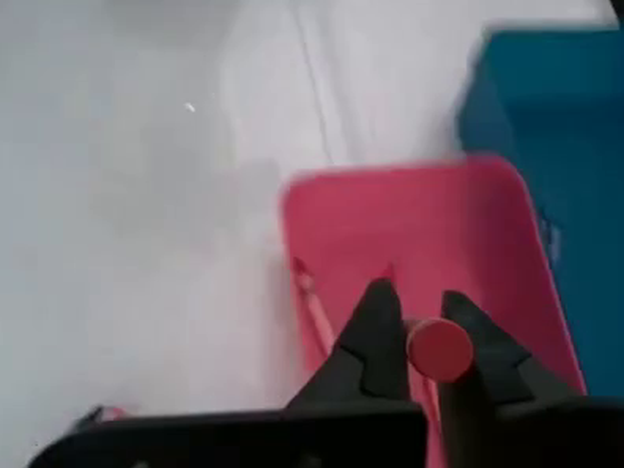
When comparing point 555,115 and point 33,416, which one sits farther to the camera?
point 555,115

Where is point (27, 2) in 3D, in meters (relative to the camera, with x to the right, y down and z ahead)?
(-0.182, -0.150, 0.348)

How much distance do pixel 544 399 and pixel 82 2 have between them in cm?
38.5

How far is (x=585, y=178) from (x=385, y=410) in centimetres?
37.6

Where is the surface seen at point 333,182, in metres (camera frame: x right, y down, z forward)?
(0.012, -0.027, 0.265)

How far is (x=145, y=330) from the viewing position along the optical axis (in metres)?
0.290

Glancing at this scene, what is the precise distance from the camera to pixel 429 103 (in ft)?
1.187

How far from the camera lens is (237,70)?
0.352 metres

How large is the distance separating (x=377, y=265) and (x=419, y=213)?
0.141ft

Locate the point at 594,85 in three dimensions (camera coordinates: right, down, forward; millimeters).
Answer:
(212, -111, 361)

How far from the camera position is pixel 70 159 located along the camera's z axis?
31.6 cm

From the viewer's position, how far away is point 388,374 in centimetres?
6.7

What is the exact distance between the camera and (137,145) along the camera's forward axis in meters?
0.325

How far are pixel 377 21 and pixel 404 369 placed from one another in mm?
361

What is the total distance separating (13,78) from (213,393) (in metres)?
0.226

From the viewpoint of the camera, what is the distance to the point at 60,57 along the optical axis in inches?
13.29

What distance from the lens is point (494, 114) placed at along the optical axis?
0.998 ft

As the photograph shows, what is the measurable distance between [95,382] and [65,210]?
98 mm

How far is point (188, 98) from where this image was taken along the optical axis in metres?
0.340
